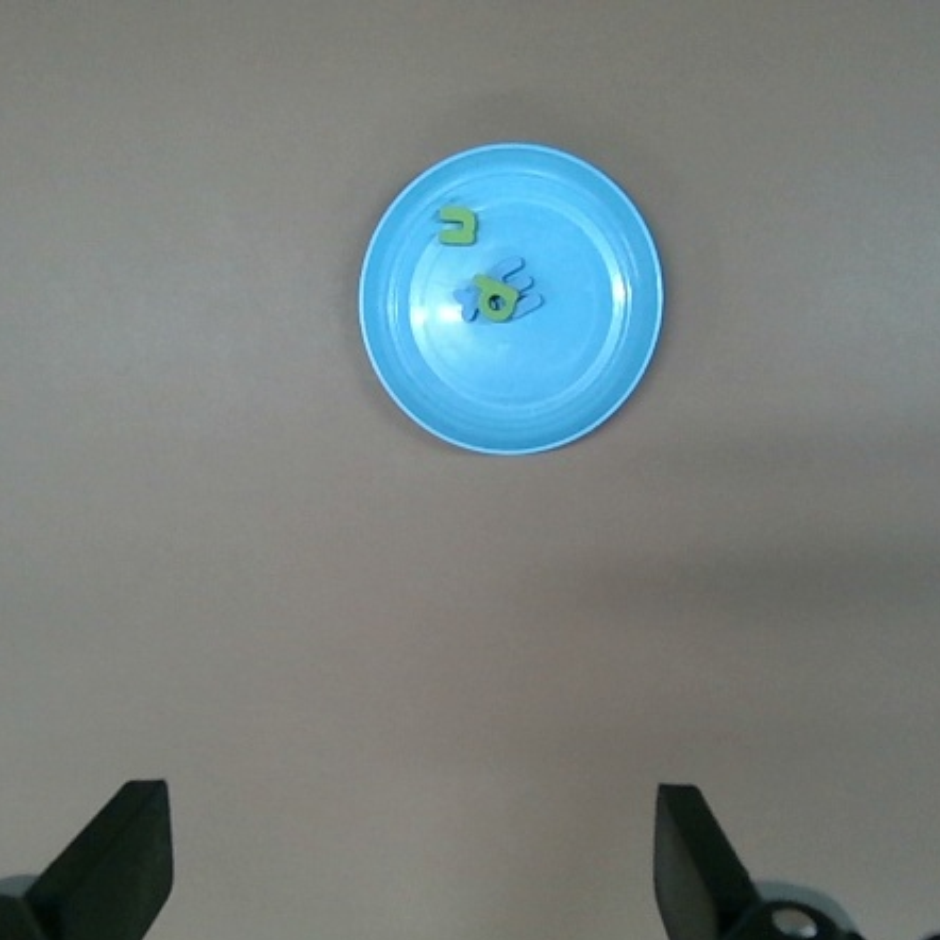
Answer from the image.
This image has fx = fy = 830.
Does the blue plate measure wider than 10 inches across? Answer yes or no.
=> no
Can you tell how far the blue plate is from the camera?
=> approximately 21.5 inches
